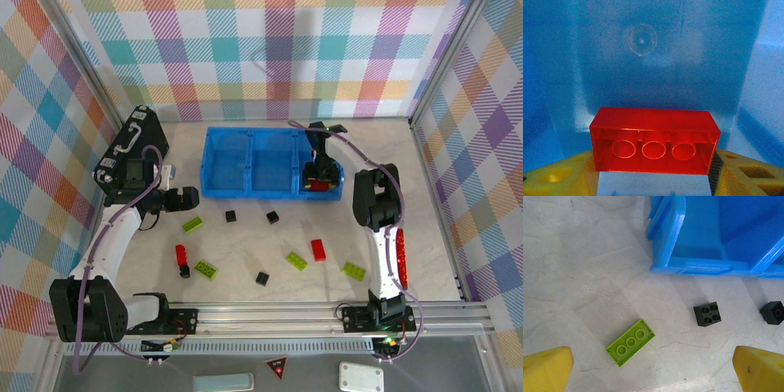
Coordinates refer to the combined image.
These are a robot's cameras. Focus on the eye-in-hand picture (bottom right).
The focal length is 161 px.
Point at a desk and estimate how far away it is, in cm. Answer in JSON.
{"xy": [584, 278], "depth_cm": 21.9}
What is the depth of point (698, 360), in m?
0.254
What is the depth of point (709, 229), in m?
0.283
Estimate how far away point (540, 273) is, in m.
0.205
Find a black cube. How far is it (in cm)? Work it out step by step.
Location: (708, 313)
Edges: (696, 317), (719, 311)
Span in the image = √((719 − 696)² + (317 − 311)²) = 24 px
Real span ≈ 3.7 cm
Distance = focal length × real span ÷ span in the image = 161 × 3.7 ÷ 24 = 24.8 cm
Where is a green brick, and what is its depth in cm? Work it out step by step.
Location: (631, 347)
Edges: (612, 358), (648, 327)
Span in the image = √((648 − 612)² + (358 − 327)²) = 48 px
Real span ≈ 6.3 cm
Distance = focal length × real span ÷ span in the image = 161 × 6.3 ÷ 48 = 21.1 cm
